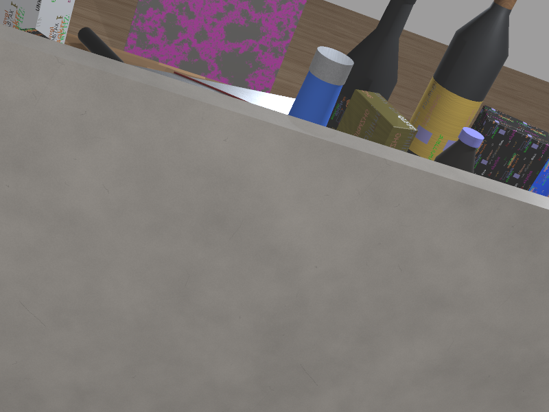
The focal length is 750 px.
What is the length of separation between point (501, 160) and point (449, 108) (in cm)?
14.0

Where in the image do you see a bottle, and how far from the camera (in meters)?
[462,80], 1.138 meters

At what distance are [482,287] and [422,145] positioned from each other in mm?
702

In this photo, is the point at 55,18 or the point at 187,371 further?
the point at 55,18

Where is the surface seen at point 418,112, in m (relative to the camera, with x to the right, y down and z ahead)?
(0.231, -0.149, 1.198)

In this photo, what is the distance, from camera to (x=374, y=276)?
0.50m

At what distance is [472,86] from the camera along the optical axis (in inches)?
44.88

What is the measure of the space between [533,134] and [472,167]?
14.3cm

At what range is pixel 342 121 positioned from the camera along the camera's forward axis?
0.94m

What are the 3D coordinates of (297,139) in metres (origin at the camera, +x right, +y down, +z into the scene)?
(0.014, -0.040, 0.444)

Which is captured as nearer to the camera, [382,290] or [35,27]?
[382,290]

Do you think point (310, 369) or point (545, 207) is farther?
point (310, 369)

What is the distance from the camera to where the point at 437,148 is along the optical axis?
3.914 feet

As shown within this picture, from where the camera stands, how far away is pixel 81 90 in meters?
0.42

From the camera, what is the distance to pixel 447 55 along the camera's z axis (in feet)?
3.79

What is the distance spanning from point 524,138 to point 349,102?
280mm

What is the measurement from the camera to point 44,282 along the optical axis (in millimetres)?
483

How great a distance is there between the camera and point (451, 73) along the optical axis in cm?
114.4
